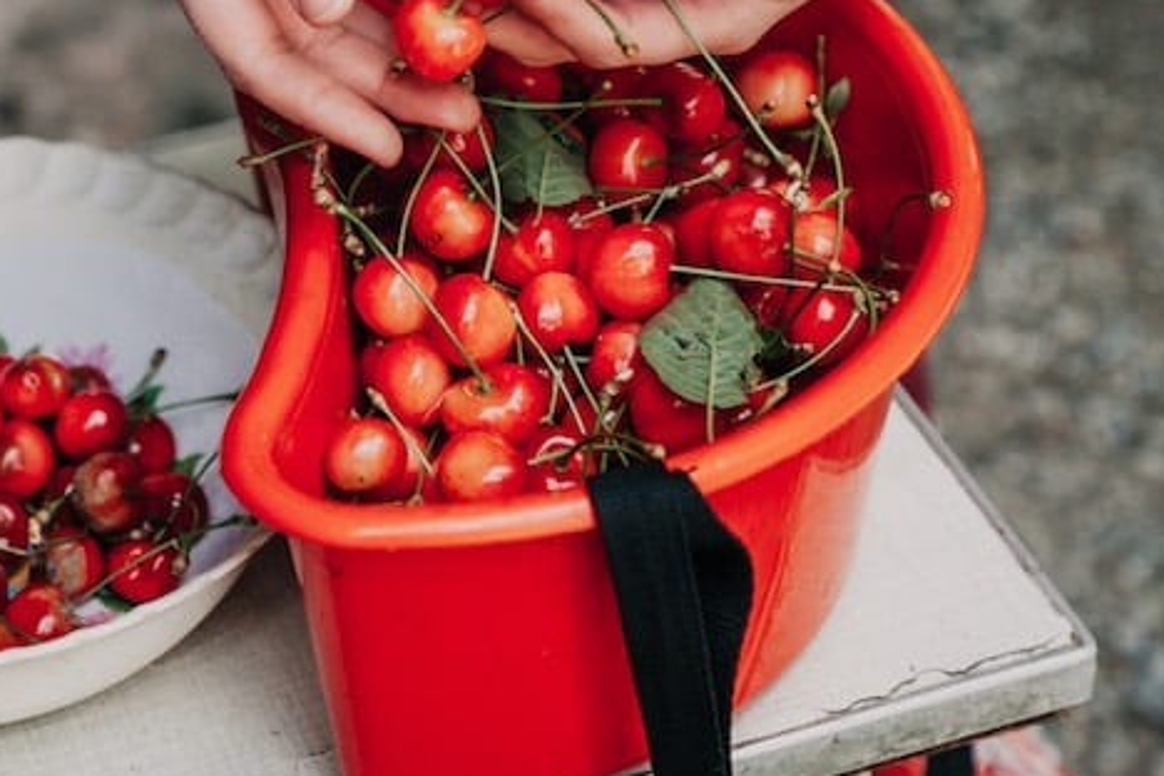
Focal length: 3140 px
Edge to edge, the red plastic basin located at <528, 568> spans 0.252 metres.
The distance from the camera to the red plastic basin located at <528, 568> comes out to 0.892 metres.
